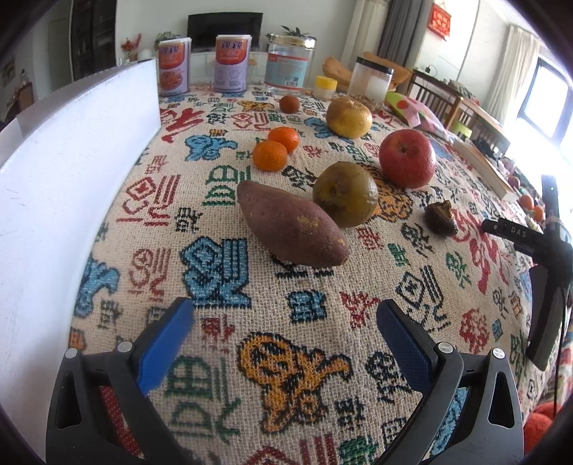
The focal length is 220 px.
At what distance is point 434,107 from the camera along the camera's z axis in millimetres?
1482

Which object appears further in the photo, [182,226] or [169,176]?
[169,176]

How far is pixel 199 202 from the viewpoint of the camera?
0.543ft

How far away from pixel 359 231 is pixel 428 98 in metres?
2.355

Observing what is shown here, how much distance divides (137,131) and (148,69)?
2.94 inches

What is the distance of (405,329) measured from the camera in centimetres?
7.8

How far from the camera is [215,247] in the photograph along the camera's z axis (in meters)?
0.143

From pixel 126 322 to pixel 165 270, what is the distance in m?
0.043

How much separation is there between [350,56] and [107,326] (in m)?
2.998

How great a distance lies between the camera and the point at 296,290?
0.433 ft

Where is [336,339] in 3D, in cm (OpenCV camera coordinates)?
(3.0, 5.9, 11.4)

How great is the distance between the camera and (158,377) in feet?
0.204

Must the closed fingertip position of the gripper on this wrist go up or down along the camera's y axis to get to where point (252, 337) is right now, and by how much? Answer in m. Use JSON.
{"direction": "down", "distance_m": 0.020}

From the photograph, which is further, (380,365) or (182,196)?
(182,196)

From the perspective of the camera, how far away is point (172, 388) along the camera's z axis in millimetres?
84

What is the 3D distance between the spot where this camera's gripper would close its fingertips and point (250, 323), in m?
0.027

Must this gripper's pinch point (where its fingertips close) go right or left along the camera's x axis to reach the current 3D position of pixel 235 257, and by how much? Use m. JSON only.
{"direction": "left", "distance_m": 0.031}

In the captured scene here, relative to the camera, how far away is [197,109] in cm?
28.4

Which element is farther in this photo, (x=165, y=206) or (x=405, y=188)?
(x=405, y=188)

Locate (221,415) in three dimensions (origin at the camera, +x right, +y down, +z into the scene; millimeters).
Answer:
(-31, 90, 81)

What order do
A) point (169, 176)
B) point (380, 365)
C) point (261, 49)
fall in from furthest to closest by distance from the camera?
point (261, 49), point (169, 176), point (380, 365)

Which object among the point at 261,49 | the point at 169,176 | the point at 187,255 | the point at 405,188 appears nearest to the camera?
the point at 187,255

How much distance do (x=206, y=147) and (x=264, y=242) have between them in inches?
5.85

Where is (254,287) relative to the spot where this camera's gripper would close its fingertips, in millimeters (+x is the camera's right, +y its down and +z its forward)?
(-18, -5, -1)

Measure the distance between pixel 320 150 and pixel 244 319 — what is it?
0.203 metres

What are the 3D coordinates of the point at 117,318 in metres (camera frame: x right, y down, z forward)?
(-0.100, 0.049, 0.099)

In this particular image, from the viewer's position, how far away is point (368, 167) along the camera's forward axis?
0.238 metres
